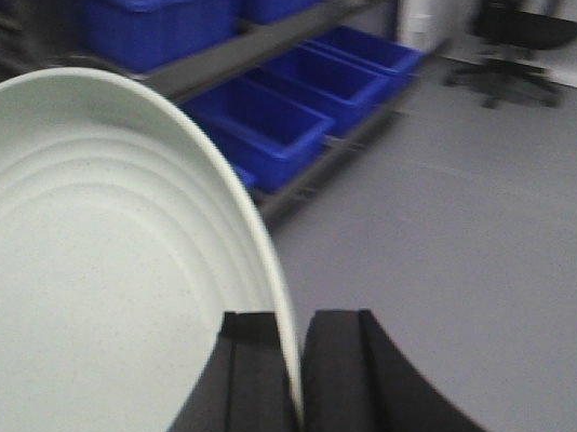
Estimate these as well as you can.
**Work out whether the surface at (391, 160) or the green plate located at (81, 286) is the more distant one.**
surface at (391, 160)

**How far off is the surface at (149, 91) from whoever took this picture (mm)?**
150

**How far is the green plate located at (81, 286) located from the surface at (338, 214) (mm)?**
1800

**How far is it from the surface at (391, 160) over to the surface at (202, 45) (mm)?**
1440

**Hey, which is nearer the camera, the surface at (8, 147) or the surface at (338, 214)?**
surface at (8, 147)

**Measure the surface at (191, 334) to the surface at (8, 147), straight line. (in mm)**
94

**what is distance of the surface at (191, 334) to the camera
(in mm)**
160

